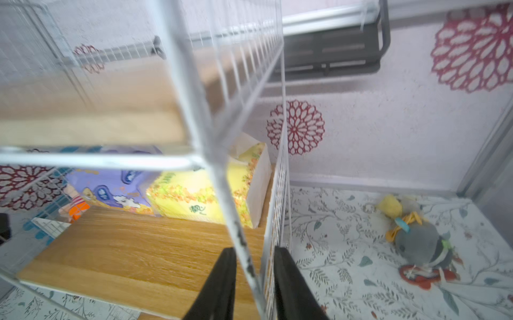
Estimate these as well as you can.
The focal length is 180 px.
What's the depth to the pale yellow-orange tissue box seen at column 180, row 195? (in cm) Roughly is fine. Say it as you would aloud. nineteen centimetres
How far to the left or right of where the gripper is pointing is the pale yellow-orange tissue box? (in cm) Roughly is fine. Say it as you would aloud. eight centimetres to the left
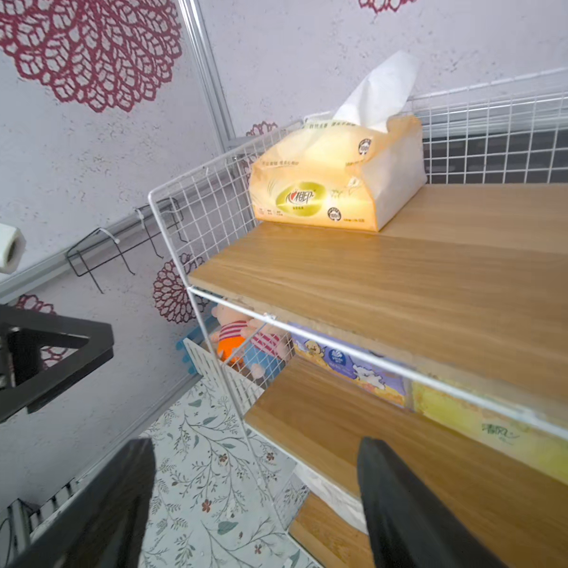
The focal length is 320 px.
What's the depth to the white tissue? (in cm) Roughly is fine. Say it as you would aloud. twenty-five centimetres
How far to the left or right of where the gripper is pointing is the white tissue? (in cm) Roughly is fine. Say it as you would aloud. ten centimetres to the right
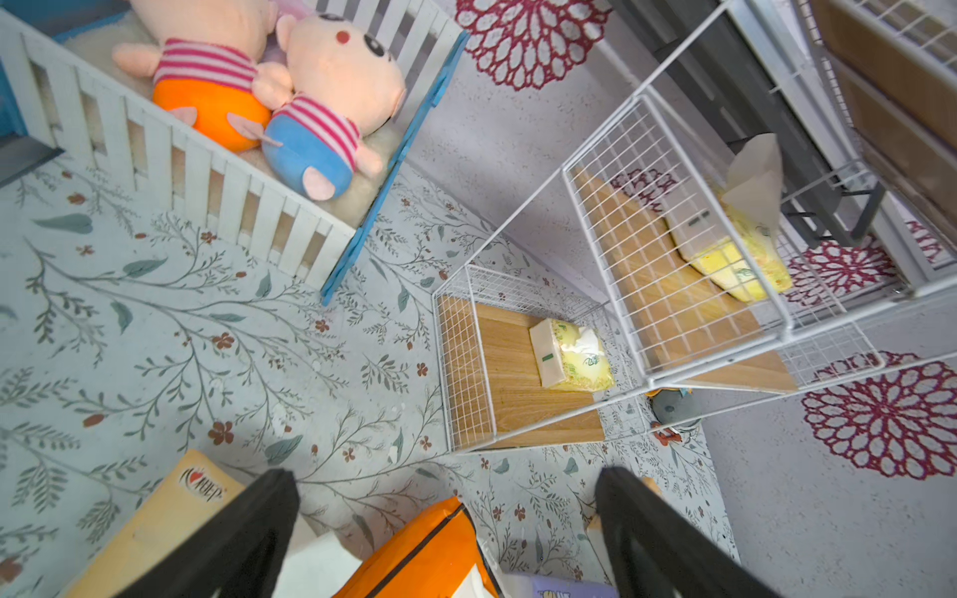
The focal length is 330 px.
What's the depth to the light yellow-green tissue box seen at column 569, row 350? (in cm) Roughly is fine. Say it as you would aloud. forty-nine centimetres
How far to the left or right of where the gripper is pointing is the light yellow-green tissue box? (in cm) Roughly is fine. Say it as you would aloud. seventeen centimetres to the right
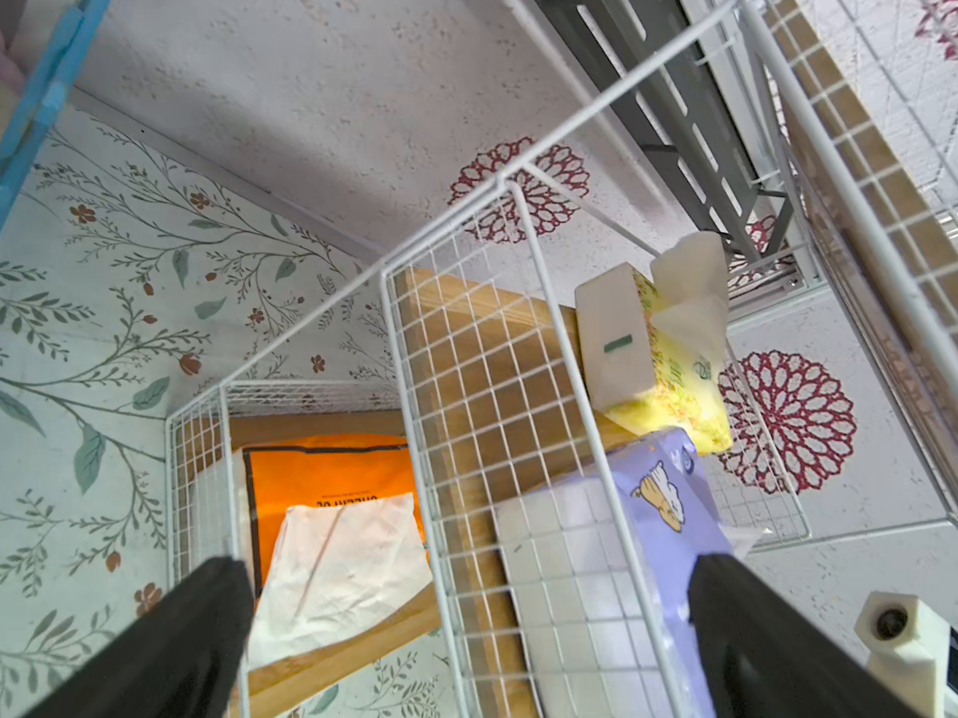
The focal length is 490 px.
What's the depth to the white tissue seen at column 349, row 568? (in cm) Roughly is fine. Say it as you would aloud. thirty-two centimetres
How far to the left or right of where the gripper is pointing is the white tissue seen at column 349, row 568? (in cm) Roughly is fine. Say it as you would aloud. nine centimetres to the left
